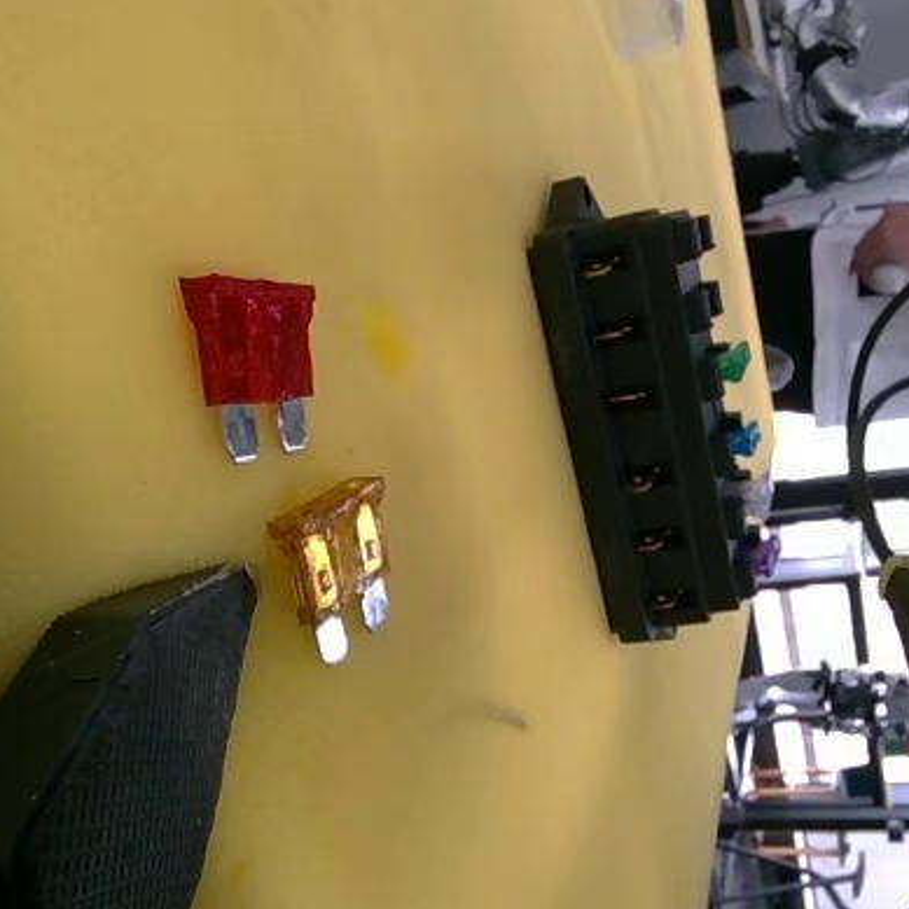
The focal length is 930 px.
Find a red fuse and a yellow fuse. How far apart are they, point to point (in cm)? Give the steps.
Red fuse: at (251, 349), depth ≈ 10.1 cm
Yellow fuse: at (332, 559), depth ≈ 11.0 cm
Gap across the image ≈ 2.4 cm
Depth gap = 11.0 − 10.1 = 0.9 cm
Straight-line distance = √(gap across the image² + depth gap²) = √(2.4² + 0.9²) = 2.6 cm
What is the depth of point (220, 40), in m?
0.11
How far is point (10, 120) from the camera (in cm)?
7.9
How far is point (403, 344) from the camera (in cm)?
14.1
